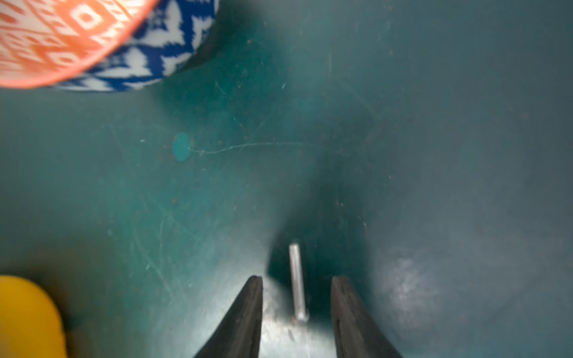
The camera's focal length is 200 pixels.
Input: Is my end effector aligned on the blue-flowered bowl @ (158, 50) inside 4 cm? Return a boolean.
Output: False
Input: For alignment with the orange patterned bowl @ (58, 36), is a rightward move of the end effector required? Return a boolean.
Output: False
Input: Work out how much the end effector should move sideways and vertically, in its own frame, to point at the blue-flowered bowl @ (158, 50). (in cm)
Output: It's 4.7 cm to the left and 9.3 cm up.
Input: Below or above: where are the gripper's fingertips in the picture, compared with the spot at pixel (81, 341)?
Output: In the picture, the gripper's fingertips are above the spot at pixel (81, 341).
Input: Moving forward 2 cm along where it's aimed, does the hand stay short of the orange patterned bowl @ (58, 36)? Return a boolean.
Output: True
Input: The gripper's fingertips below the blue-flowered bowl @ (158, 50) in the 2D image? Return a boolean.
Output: True.
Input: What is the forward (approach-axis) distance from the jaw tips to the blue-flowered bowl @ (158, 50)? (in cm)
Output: Looks like 1.8 cm.
